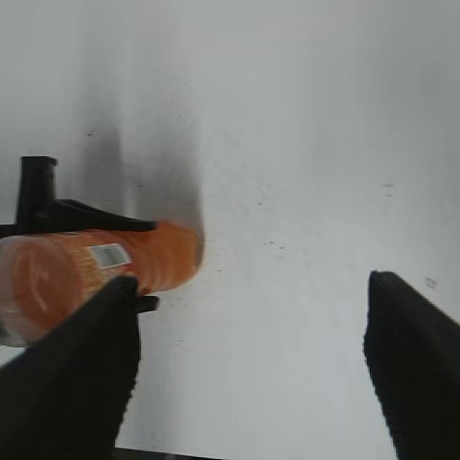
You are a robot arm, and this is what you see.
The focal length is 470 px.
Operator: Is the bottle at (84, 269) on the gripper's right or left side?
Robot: left
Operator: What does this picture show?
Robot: An orange, see-through bottle-like container with a pale label lies on its side next to some black parts on a pale, speckled surface, with two dark gripper fingers in the foreground.
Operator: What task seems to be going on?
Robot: Possibly reaching for or handling an object with a gripper
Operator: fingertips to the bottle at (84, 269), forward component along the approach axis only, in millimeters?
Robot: 126 mm
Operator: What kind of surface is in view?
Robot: A pale grey, speckled flat surface
